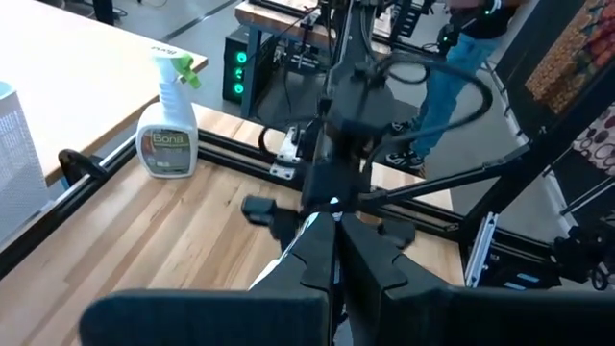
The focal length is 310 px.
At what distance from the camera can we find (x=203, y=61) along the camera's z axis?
1032 millimetres

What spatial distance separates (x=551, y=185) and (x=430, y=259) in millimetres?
2842

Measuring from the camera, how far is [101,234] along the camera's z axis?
0.522 m

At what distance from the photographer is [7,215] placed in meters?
0.469

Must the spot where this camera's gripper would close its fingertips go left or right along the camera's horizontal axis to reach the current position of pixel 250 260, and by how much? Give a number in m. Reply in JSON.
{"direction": "left", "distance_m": 0.115}

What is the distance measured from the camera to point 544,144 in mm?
507

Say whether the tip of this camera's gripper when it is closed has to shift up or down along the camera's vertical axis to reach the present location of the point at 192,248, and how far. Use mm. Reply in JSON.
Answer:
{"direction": "down", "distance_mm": 107}

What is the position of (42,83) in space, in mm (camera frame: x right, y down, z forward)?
(-666, -232, 767)

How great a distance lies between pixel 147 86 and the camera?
2.813ft

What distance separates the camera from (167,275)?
1.636 ft

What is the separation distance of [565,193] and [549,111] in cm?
79.9

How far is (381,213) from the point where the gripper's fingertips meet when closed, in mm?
606

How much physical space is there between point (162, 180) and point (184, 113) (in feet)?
0.517

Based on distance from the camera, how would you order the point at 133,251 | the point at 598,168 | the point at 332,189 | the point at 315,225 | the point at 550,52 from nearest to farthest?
the point at 315,225
the point at 332,189
the point at 133,251
the point at 598,168
the point at 550,52

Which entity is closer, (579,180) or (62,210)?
(62,210)

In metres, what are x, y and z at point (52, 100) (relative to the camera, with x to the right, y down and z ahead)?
(-0.611, -0.179, 0.730)

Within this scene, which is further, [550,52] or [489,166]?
[550,52]

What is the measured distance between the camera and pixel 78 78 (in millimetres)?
813

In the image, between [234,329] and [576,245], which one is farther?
[576,245]

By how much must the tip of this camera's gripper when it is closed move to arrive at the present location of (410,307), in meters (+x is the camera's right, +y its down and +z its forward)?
(0.006, 0.002, -0.060)

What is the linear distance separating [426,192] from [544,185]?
2909 mm

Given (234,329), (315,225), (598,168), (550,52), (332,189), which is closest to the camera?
(234,329)

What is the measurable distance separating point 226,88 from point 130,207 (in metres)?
1.919

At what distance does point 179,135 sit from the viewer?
579 millimetres

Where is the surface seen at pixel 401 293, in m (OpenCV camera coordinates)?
(0.017, 0.022, 0.057)

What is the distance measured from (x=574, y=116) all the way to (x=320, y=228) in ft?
1.834

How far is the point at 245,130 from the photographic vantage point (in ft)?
2.640
